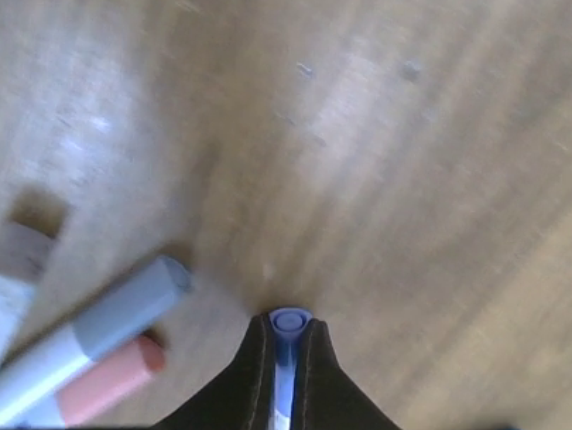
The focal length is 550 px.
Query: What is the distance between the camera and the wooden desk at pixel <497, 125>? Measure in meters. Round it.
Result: 0.13 meters, roughly.
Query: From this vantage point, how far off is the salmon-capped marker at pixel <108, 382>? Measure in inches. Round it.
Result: Estimated at 6 inches.
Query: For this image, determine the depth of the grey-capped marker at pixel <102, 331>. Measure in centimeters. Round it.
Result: The depth is 14 centimeters.
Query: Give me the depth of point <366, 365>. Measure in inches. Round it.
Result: Roughly 7 inches from the viewpoint.
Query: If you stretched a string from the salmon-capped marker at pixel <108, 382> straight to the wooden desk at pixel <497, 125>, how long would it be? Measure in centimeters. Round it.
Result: Best guess: 12 centimeters.
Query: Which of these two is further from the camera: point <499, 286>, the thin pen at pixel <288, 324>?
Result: Point <499, 286> is more distant.
